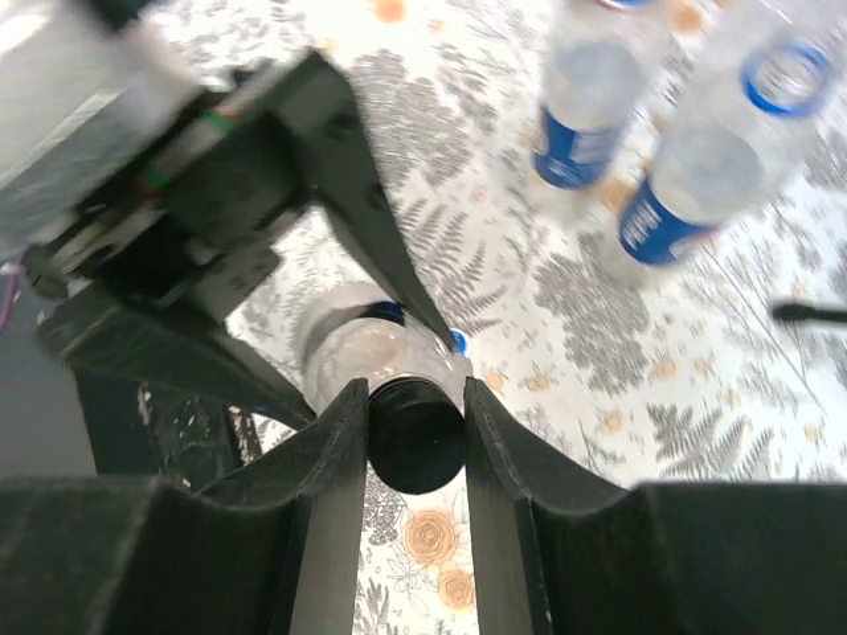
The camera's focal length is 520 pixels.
TCP lateral offset to the bottle at (606, 42)	right by 8.6 cm
the black cap at (416, 430) distance from lens	14.2 cm
the bottle at (606, 42) distance from lens	23.9 cm
